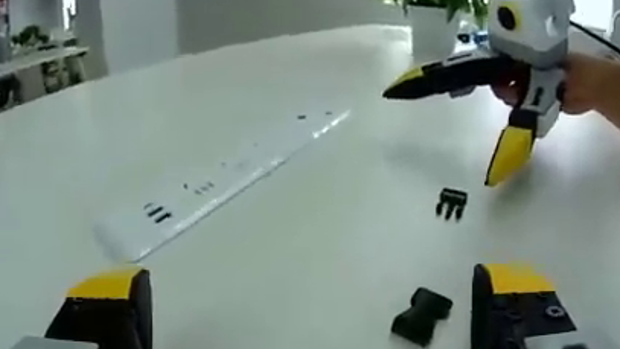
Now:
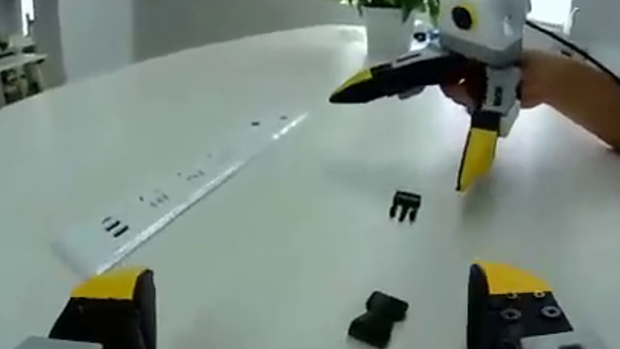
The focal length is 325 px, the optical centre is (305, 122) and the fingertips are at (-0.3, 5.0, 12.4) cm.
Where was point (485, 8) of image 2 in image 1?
[528, 8]
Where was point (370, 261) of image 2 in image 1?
[414, 257]
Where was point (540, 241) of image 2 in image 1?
[578, 244]
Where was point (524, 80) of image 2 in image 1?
[567, 81]
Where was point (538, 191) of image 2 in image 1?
[578, 194]
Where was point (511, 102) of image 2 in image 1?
[550, 103]
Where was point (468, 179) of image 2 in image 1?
[498, 175]
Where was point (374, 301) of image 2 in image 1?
[419, 297]
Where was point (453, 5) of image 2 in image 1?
[497, 5]
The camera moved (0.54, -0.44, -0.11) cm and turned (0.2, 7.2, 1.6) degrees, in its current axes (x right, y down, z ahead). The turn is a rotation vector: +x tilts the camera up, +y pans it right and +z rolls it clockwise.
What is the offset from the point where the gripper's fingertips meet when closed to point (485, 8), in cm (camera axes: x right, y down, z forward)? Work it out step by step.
Same point in image 1: (528, 8)
Lens distortion: too large to triangulate
Depth ~ 22.9 cm
Right of the camera ~ 15.0 cm
Down from the camera ~ -9.6 cm
From the fingertips = (right, down, depth) - fingertips = (15.0, -9.6, 22.9) - (-0.3, 5.0, 12.4) = (15.3, -14.6, 10.5) cm
Between the fingers? no
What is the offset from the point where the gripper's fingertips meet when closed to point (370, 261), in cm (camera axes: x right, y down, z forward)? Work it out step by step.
Same point in image 1: (414, 257)
Lens distortion: too large to triangulate
Depth ~ 17.1 cm
Right of the camera ~ 3.7 cm
Down from the camera ~ 7.9 cm
From the fingertips = (right, down, depth) - fingertips = (3.7, 7.9, 17.1) - (-0.3, 5.0, 12.4) = (4.0, 2.9, 4.7) cm
Between the fingers? no
